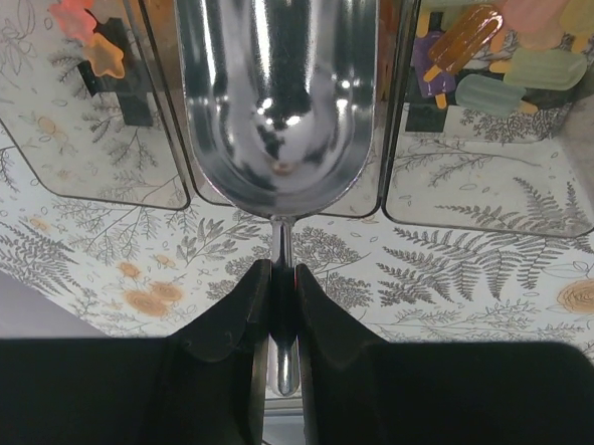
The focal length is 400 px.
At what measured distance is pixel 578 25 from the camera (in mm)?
143

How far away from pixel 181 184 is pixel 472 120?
0.172 m

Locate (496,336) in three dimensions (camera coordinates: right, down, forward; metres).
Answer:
(0.157, 0.089, 0.314)

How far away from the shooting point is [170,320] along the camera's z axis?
0.402 metres

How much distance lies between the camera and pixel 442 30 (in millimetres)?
154

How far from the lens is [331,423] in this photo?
0.192ft

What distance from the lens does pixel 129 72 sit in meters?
0.196

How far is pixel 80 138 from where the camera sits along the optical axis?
239 millimetres

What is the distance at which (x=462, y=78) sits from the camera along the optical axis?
0.555 ft

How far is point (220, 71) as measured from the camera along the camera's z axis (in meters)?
0.122

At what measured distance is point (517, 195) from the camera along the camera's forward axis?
0.213 meters

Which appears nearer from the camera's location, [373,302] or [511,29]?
[511,29]

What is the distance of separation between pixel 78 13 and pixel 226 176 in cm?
12.1

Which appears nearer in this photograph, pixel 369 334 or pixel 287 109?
pixel 369 334

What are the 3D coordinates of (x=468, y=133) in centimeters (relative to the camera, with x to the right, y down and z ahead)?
(8.3, -4.3, 19.1)

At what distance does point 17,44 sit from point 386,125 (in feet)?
0.641

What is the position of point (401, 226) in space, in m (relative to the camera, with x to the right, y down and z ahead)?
(0.064, 0.002, 0.245)

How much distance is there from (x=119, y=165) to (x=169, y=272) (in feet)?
0.377

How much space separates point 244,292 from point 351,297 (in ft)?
0.705

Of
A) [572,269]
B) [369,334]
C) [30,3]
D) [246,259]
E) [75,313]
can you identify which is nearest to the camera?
[369,334]

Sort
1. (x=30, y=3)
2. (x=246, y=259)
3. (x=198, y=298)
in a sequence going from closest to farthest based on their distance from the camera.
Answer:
(x=30, y=3) < (x=246, y=259) < (x=198, y=298)

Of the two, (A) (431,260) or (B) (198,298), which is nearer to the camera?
(A) (431,260)
